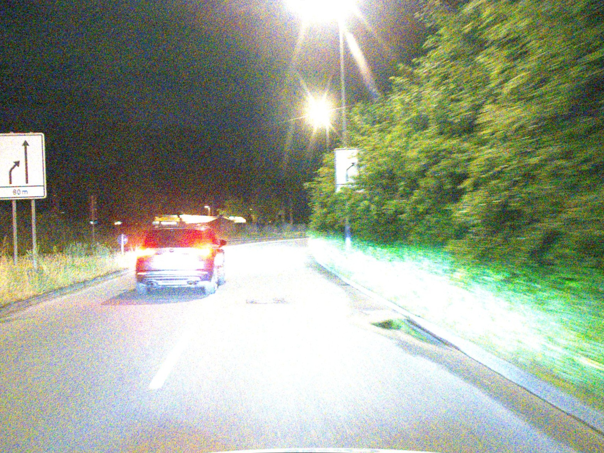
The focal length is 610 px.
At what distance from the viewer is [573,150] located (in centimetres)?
837

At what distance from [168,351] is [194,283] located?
18.2ft

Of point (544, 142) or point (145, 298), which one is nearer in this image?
point (544, 142)

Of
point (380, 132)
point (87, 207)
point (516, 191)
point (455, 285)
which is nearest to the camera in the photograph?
point (516, 191)

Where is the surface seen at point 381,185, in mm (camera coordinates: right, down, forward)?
(2329, -1135, 17956)

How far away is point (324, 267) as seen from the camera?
76.4 ft

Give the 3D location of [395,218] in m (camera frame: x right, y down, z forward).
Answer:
(2.66, -0.23, 17.36)

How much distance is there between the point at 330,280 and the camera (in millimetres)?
17525

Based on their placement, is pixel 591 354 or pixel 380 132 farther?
pixel 380 132

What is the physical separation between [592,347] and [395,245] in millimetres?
11696

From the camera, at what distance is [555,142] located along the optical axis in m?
8.82

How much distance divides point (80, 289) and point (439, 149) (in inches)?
376

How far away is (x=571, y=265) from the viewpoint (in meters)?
9.13

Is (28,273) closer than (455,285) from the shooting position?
No

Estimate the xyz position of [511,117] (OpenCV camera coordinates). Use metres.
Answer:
(3.09, -1.53, 8.98)

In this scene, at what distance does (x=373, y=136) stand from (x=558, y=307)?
13.4 meters

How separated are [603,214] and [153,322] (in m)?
6.75

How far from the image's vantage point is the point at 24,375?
255 inches

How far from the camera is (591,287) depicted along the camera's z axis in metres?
8.47

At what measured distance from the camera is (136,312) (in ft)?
37.0

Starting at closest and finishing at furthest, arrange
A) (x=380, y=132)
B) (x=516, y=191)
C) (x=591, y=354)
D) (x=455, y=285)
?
(x=591, y=354), (x=516, y=191), (x=455, y=285), (x=380, y=132)

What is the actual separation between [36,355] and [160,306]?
4617mm

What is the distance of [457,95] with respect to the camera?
14135mm
